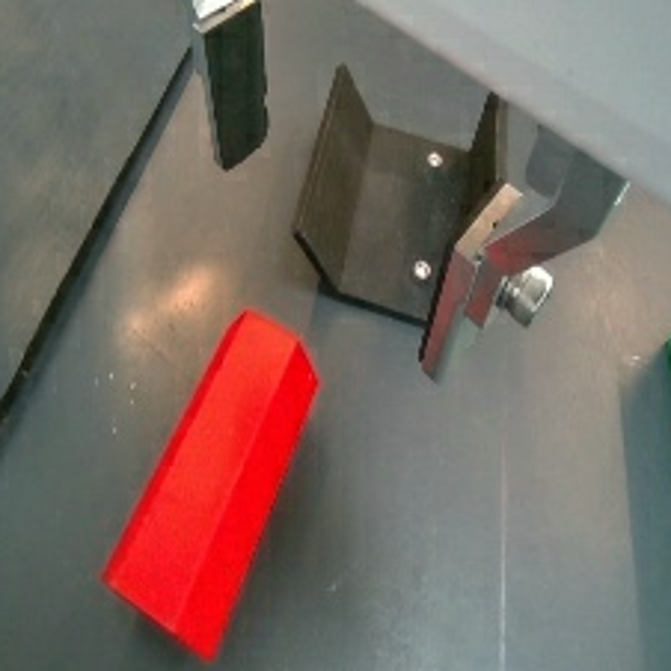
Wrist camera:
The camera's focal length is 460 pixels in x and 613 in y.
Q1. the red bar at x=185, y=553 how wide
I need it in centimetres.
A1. about 4.6 centimetres

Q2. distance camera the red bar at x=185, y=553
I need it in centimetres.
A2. about 16.6 centimetres

